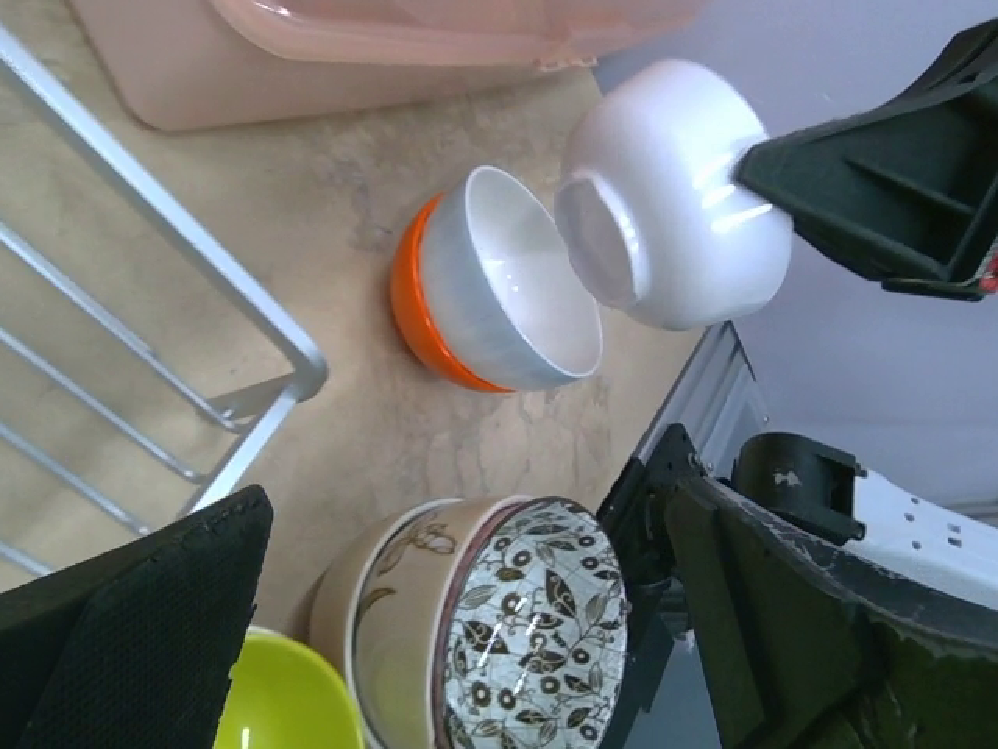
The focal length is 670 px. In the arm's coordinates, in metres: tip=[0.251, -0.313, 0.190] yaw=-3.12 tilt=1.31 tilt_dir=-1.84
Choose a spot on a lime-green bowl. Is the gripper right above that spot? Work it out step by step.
Lime-green bowl: pixel (292, 710)
Going straight down, the gripper lands at: (158, 549)
Gap right in the image ≈ 0.040 m
Gap up in the image ≈ -0.056 m
Image right, in the arm's axes = (cos(yaw), sin(yaw)) = (cos(-3.12), sin(-3.12)) = (-1.000, -0.022)
Image up, in the arm's axes = (-sin(yaw), cos(yaw)) = (0.022, -1.000)
Move = gap right * image right + gap up * image up = 0.040 * (-1.000, -0.022) + (-0.056) * (0.022, -1.000) = (-0.041, 0.055) m
Target = tip + move = (0.251, -0.313) + (-0.041, 0.055) = (0.210, -0.258) m
Distance to move = sqrt((-0.041)^2 + 0.055^2) = 0.069 m
Lined up (within 0.02 m)? 0.069 >= 0.02, so no
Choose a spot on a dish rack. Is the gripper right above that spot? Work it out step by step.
Dish rack: pixel (264, 414)
Going straight down, the gripper lands at: (158, 549)
Gap right in the image ≈ 0.003 m
Gap up in the image ≈ 0.042 m
Image right, in the arm's axes = (cos(yaw), sin(yaw)) = (cos(-3.12), sin(-3.12)) = (-1.000, -0.022)
Image up, in the arm's axes = (-sin(yaw), cos(yaw)) = (0.022, -1.000)
Move = gap right * image right + gap up * image up = 0.003 * (-1.000, -0.022) + 0.042 * (0.022, -1.000) = (-0.002, -0.042) m
Target = tip + move = (0.251, -0.313) + (-0.002, -0.042) = (0.249, -0.355) m
Distance to move = sqrt((-0.002)^2 + (-0.042)^2) = 0.042 m
Lined up (within 0.02 m)? 0.042 >= 0.02, so no
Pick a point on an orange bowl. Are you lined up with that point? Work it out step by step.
Orange bowl: pixel (415, 326)
Going straight down, the gripper lands at: (158, 549)
Gap right in the image ≈ 0.087 m
Gap up in the image ≈ 0.113 m
Image right, in the arm's axes = (cos(yaw), sin(yaw)) = (cos(-3.12), sin(-3.12)) = (-1.000, -0.022)
Image up, in the arm's axes = (-sin(yaw), cos(yaw)) = (0.022, -1.000)
Move = gap right * image right + gap up * image up = 0.087 * (-1.000, -0.022) + 0.113 * (0.022, -1.000) = (-0.085, -0.115) m
Target = tip + move = (0.251, -0.313) + (-0.085, -0.115) = (0.166, -0.428) m
Distance to move = sqrt((-0.085)^2 + (-0.115)^2) = 0.143 m
Lined up (within 0.02 m)? 0.143 >= 0.02, so no
